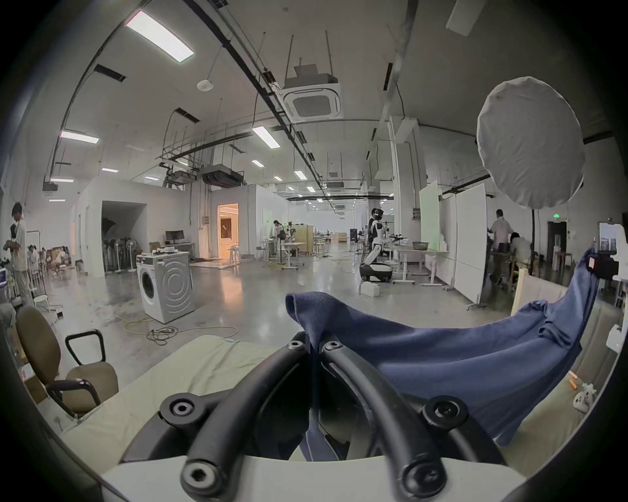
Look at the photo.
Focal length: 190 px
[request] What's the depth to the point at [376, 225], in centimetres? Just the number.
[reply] 382.6
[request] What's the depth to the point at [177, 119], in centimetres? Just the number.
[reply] 412.6
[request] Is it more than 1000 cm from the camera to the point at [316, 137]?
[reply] no
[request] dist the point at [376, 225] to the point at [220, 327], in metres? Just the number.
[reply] 3.431
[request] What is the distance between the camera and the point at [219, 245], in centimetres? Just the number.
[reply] 676.3
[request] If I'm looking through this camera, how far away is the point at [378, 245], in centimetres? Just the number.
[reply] 379.3
